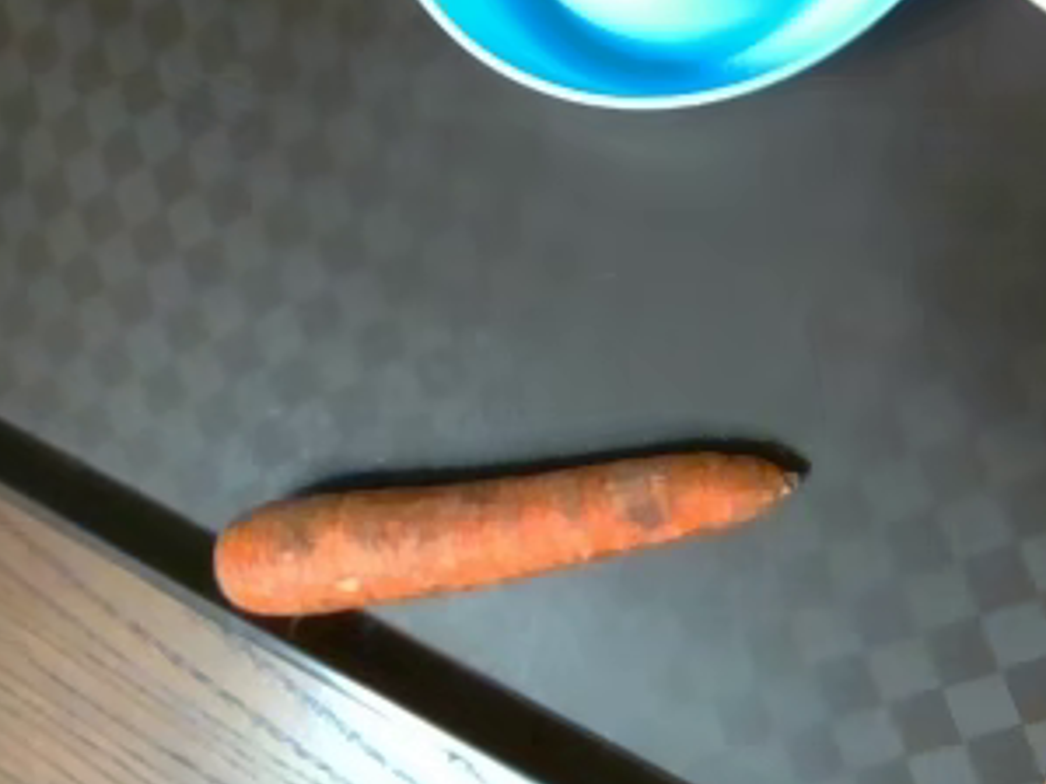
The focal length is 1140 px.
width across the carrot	2 centimeters
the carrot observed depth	26 centimeters
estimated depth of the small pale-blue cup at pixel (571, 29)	24 centimeters
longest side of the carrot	13 centimeters
